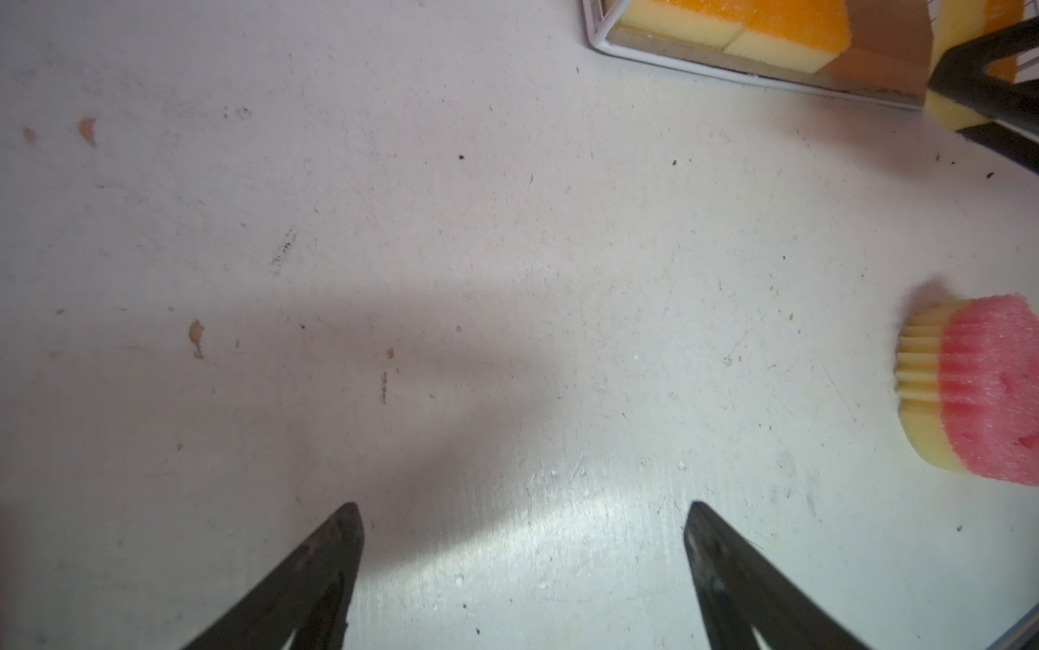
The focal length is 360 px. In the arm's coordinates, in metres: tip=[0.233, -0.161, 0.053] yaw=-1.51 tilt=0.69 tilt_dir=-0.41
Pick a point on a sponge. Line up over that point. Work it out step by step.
Sponge: at (795, 34)
Going straight down, the gripper lands at: (476, 481)
Offset right in the image: about 0.147 m
Offset up in the image: about 0.190 m
Image right, in the arm's axes = (cos(yaw), sin(yaw)) = (cos(-1.51), sin(-1.51)) = (0.061, -0.998)
Image up, in the arm's axes = (-sin(yaw), cos(yaw)) = (0.998, 0.061)
Move = offset right * image right + offset up * image up = 0.147 * (0.061, -0.998) + 0.190 * (0.998, 0.061) = (0.199, -0.135) m
Target = tip + move = (0.233, -0.161) + (0.199, -0.135) = (0.432, -0.296) m
Length of the move = sqrt(0.199^2 + (-0.135)^2) = 0.240 m
Already lined up (within 0.02 m)? 0.240 >= 0.02, so no
